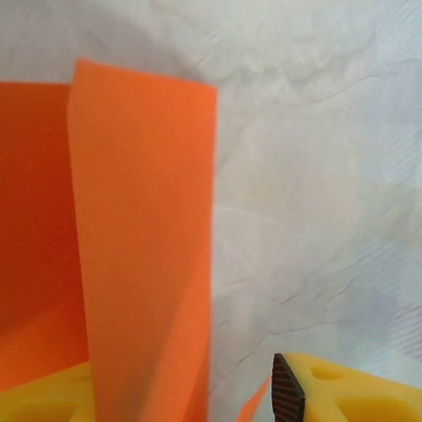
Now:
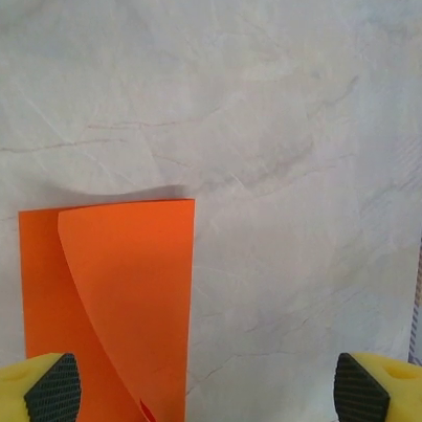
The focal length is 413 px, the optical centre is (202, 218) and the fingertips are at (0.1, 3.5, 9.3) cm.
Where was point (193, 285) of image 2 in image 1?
[215, 231]
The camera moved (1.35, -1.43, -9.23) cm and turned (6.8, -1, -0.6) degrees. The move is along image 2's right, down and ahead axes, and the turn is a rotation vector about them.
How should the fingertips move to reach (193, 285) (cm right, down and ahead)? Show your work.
In image 1: (215, 231)
Lens distortion: small
With the camera's turn undone = (215, 231) rotated by (-6.8, 1, 0.6) degrees = (222, 281)
Parallax in x = 222 - 193 = 29 px
Pixels from centre = 222 - 202 = 20 px
Depth = (focal length * move right - pixels from centre * move ahead) / parallax = (413 * 1.35 - 20 * (-9.23)) / 29 = (557.55 - (-184.6)) / 29 = 742.15 / 29 = 25.6 cm
Right of the camera = (x - centre x) * depth / focal length = (193 - 202) * 25.6 / 413 = -0.6 cm
Down from the camera = (y - centre y) * depth / focal length = (285 - 218) * 25.6 / 413 = 4.2 cm
Offset = (right, down, depth) - fingertips = (-0.6, 4.2, 25.6) - (0.1, 3.5, 9.3) = (-0.7, 0.7, 16.3) cm
If I closed now, would that point be between the fingertips? no
